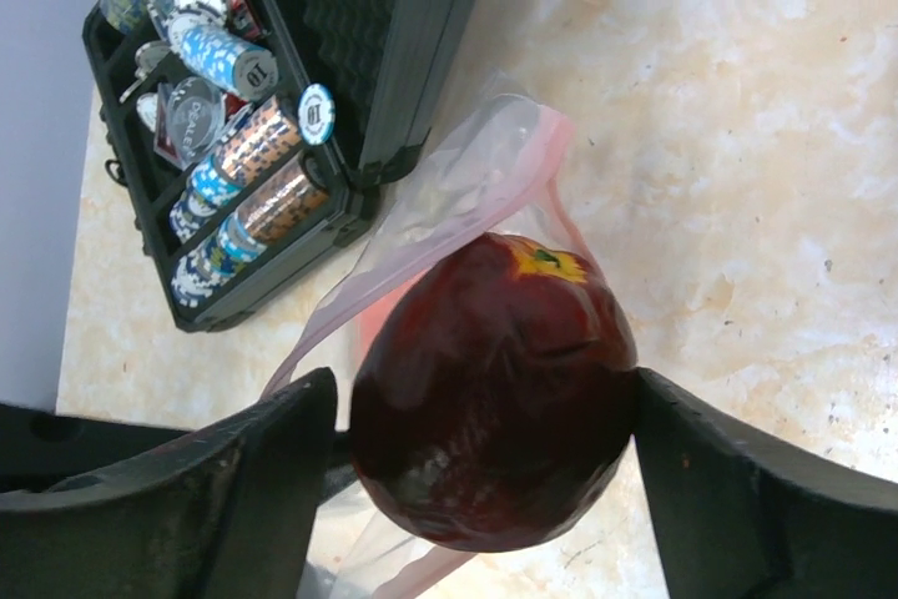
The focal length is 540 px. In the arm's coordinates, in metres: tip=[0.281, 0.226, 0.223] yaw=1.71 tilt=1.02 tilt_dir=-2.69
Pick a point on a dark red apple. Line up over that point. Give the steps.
Dark red apple: pixel (495, 406)
Spot straight below the gripper: (483, 377)
Error right in the image ≈ 0.017 m
Error up in the image ≈ -0.004 m
Image right, in the arm's axes = (cos(yaw), sin(yaw)) = (cos(1.71), sin(1.71)) = (-0.139, 0.990)
Image up, in the arm's axes = (-sin(yaw), cos(yaw)) = (-0.990, -0.139)
Move = error right · image right + error up · image up = 0.017 · (-0.139, 0.990) + (-0.004) · (-0.990, -0.139) = (0.002, 0.017) m
Goal = tip + move = (0.281, 0.226) + (0.002, 0.017) = (0.283, 0.243) m
Length of the move = √(0.002² + 0.017²) = 0.017 m
Already lined up (within 0.02 m)? 0.017 < 0.02, so yes
